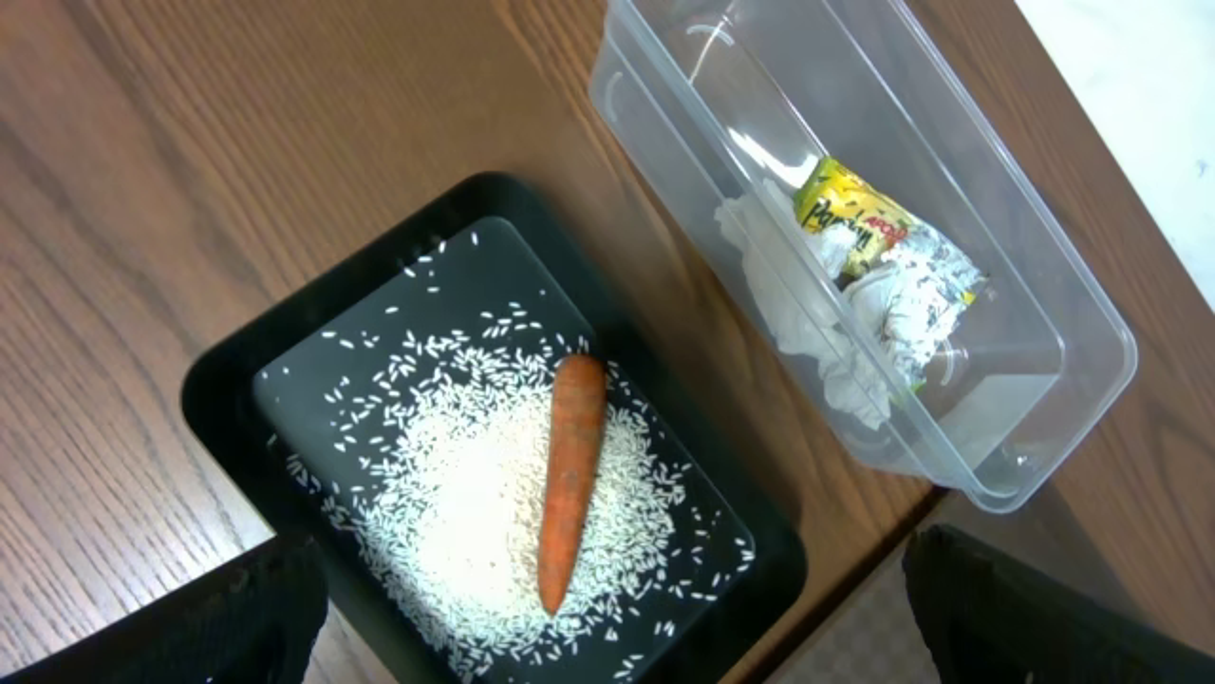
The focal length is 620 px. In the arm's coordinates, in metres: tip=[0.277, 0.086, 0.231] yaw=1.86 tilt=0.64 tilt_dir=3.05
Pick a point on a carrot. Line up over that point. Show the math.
Carrot: pixel (579, 386)
Where the gripper would land: (488, 464)
Error right in the image ~ 0.042 m
Error up in the image ~ 0.041 m
Image right, in the arm's axes = (cos(yaw), sin(yaw)) = (cos(1.86), sin(1.86)) = (-0.285, 0.958)
Image up, in the arm's axes = (-sin(yaw), cos(yaw)) = (-0.958, -0.285)
Move = error right * image right + error up * image up = 0.042 * (-0.285, 0.958) + 0.041 * (-0.958, -0.285) = (-0.051, 0.029) m
Target = tip + move = (0.277, 0.086) + (-0.051, 0.029) = (0.226, 0.115) m
Distance to move = sqrt((-0.051)**2 + 0.029**2) = 0.059 m
Lined up already (within 0.02 m)? 0.059 >= 0.02, so no
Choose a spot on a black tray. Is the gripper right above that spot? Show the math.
Black tray: pixel (234, 390)
Where the gripper would land: (488, 464)
Error right in the image ~ -0.123 m
Error up in the image ~ 0.036 m
Image right, in the arm's axes = (cos(yaw), sin(yaw)) = (cos(1.86), sin(1.86)) = (-0.285, 0.958)
Image up, in the arm's axes = (-sin(yaw), cos(yaw)) = (-0.958, -0.285)
Move = error right * image right + error up * image up = -0.123 * (-0.285, 0.958) + 0.036 * (-0.958, -0.285) = (0.001, -0.128) m
Target = tip + move = (0.277, 0.086) + (0.001, -0.128) = (0.278, -0.042) m
Distance to move = sqrt(0.001**2 + (-0.128)**2) = 0.128 m
Lined up (within 0.02 m)? 0.128 >= 0.02, so no
